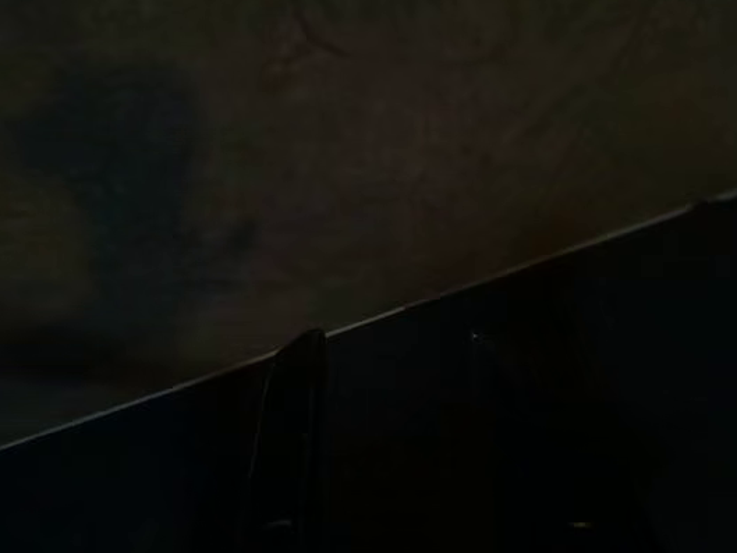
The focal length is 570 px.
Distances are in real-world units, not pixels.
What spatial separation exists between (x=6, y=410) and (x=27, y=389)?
7.5 centimetres

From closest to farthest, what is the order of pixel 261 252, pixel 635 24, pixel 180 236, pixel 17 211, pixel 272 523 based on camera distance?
pixel 272 523 < pixel 17 211 < pixel 635 24 < pixel 180 236 < pixel 261 252

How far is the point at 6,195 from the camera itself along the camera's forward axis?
0.801ft

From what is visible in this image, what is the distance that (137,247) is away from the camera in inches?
12.91

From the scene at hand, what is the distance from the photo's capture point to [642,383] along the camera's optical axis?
29.02 inches

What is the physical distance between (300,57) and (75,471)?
0.711m

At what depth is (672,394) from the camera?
0.731 metres

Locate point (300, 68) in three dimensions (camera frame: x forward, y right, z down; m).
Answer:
(0.235, -0.029, -0.087)

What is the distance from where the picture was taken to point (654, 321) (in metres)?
0.765

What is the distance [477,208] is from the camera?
0.460 metres

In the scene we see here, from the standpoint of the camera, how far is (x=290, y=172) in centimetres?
30.8

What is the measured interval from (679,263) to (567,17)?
0.632 m

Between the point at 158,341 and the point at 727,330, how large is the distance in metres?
0.709

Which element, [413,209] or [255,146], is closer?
[255,146]

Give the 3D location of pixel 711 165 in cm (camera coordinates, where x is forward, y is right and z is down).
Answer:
(60.0, 36.0, -11.8)

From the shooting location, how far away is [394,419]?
73.3 cm

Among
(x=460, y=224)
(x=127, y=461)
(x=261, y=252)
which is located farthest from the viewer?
(x=127, y=461)

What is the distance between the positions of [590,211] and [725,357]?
32.0 cm

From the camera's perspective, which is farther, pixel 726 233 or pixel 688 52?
pixel 726 233

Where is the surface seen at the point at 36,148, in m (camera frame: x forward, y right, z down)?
(0.224, -0.136, -0.052)

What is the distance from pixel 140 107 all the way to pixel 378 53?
0.336 ft

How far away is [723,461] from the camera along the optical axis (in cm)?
70.1

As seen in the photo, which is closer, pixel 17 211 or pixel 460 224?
pixel 17 211
